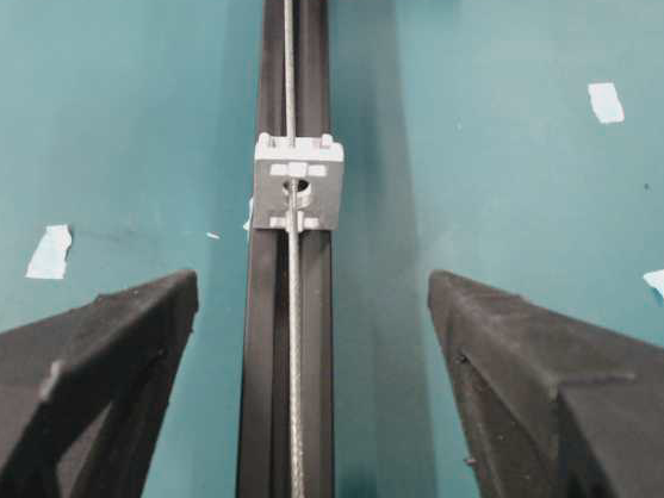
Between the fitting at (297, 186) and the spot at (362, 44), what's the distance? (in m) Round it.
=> The actual distance between the fitting at (297, 186) and the spot at (362, 44) is close to 0.12 meters.
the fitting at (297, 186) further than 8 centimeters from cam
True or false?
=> True.
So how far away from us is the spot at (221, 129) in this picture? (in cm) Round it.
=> The z-distance from the camera to the spot at (221, 129) is 25 centimeters.
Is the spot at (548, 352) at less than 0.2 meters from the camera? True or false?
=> True.
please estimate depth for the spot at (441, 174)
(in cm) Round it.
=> Measured from the camera, the spot at (441, 174) is 25 centimeters away.
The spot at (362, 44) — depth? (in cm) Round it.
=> The estimated depth of the spot at (362, 44) from the camera is 28 centimeters.
